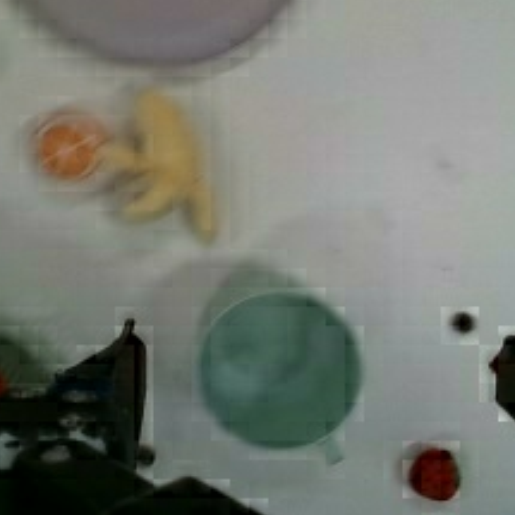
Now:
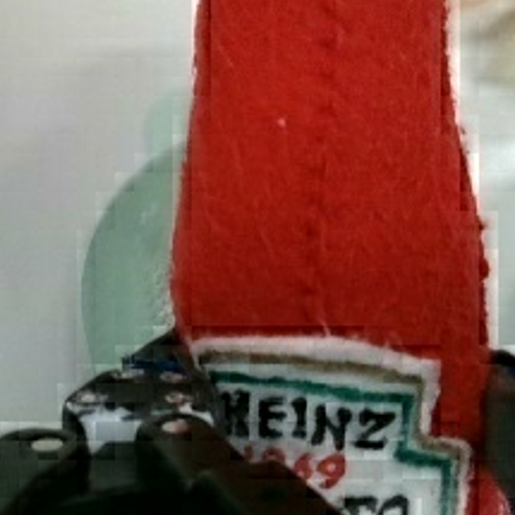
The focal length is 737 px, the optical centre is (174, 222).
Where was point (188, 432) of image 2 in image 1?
on the gripper
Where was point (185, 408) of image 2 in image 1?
on the gripper
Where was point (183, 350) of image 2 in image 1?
on the gripper
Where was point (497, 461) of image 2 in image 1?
on the gripper
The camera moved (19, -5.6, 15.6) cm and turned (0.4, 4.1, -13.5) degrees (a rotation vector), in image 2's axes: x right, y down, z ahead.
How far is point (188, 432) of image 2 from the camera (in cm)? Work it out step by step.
Same point in image 1: it moves with the camera, so can't triangulate
Depth by eye ~ 10.8 cm
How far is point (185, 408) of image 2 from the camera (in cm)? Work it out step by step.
Same point in image 1: it moves with the camera, so can't triangulate
Depth by eye ~ 11.7 cm
